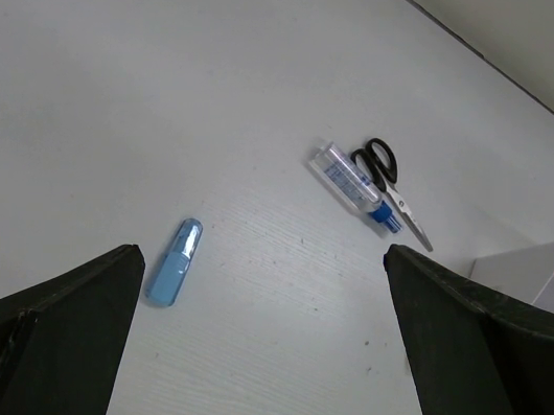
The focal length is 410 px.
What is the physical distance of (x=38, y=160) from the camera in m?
0.358

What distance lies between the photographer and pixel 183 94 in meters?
0.428

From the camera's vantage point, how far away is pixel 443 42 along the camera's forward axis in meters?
0.618

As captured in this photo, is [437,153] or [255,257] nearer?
[255,257]

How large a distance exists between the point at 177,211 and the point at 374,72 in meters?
0.329

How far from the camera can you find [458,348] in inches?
3.63

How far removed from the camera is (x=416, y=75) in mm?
575

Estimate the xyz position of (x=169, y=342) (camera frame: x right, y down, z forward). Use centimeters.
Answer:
(-9.6, 12.0, 36.4)

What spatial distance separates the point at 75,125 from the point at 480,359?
1.275 ft

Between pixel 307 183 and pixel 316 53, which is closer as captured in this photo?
pixel 307 183

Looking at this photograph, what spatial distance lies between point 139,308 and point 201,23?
1.030 ft

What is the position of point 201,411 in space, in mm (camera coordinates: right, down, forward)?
(-67, 180, 360)

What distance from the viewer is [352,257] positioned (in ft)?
1.506

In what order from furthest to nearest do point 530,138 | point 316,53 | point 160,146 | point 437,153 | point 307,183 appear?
point 530,138 > point 437,153 > point 316,53 > point 307,183 > point 160,146

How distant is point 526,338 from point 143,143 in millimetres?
383

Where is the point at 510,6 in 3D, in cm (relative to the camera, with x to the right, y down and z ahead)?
(34.0, -29.2, 58.7)

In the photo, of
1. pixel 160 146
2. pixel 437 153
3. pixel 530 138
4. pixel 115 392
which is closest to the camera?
pixel 115 392

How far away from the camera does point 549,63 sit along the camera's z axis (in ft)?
2.091

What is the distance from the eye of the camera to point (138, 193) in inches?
15.16

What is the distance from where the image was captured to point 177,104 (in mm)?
423

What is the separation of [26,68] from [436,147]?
0.485 meters

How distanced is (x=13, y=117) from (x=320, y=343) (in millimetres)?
359
